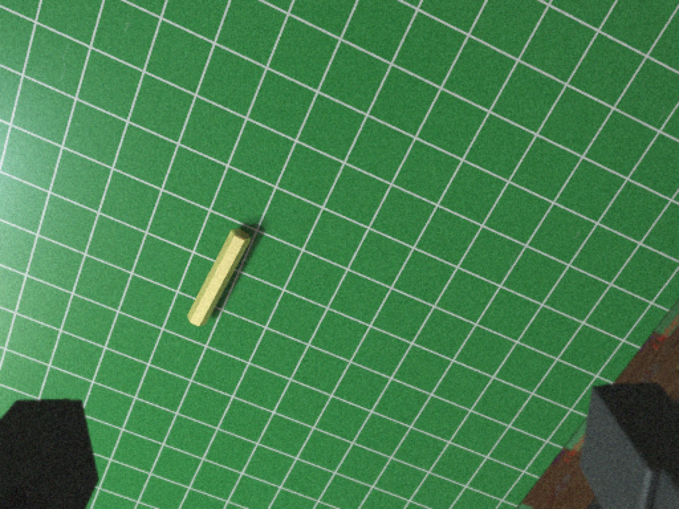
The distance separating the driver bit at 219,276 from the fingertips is 13.7 cm.
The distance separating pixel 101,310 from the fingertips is 17.3 cm.
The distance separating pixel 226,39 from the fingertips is 14.9 cm.
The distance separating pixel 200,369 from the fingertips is 16.5 cm.
